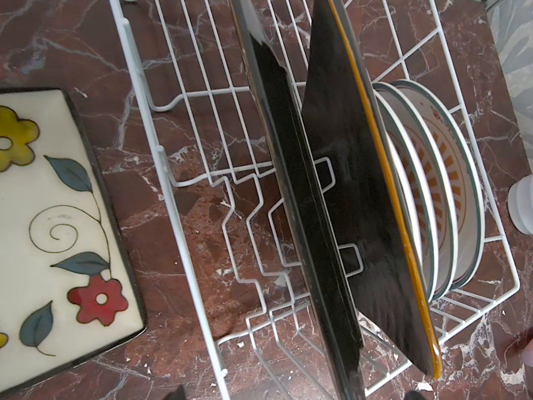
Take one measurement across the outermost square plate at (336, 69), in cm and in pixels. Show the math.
Real size ≈ 20.0 cm
Edge pixels: (312, 15), (411, 362)
Apparent size = √((411 − 312)² + (362 − 15)²) = 361 px
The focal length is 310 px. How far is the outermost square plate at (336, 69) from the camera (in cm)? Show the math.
Depth = focal length × real size / apparent size = 310 × 20.0 / 361 = 17.2 cm
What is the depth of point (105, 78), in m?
0.296
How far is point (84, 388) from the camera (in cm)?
25.6
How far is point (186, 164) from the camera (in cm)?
31.7
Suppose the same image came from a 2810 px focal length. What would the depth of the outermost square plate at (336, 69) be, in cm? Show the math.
Depth = focal length × real size / apparent size = 2810 × 20.0 / 361 = 155.7 cm
